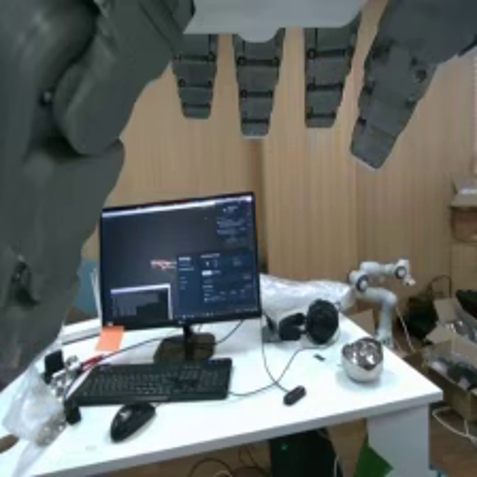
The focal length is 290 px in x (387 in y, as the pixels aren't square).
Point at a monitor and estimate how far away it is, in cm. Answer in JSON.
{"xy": [186, 265], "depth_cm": 100.2}
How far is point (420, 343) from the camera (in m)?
2.629
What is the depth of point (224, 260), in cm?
100.3
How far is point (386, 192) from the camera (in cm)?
295.8
